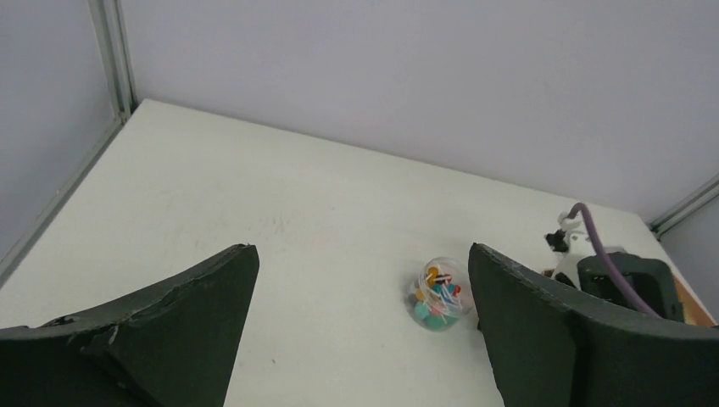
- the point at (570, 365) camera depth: 7 cm
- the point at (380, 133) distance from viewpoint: 72 cm
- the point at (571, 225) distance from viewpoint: 43 cm
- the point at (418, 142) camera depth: 73 cm
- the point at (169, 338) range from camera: 8 cm
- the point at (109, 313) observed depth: 8 cm
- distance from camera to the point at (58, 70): 49 cm
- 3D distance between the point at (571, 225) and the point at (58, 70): 69 cm
